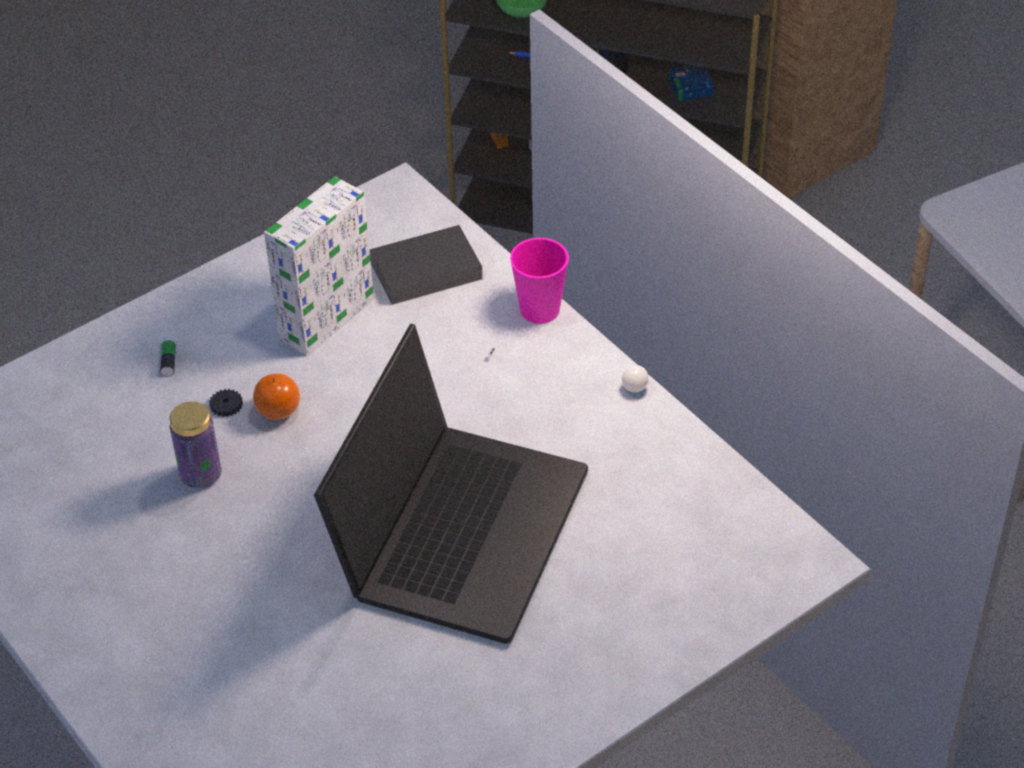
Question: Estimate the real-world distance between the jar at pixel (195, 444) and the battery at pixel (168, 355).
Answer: approximately 0.9 ft

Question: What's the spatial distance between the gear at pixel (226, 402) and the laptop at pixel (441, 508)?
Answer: approximately 1.3 ft

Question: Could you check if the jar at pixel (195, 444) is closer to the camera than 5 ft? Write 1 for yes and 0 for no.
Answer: 0

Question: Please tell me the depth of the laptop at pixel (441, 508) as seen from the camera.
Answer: approximately 9.5 ft

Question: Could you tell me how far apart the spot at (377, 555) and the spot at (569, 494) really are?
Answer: approximately 0.9 ft

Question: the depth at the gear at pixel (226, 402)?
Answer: approximately 10.0 ft

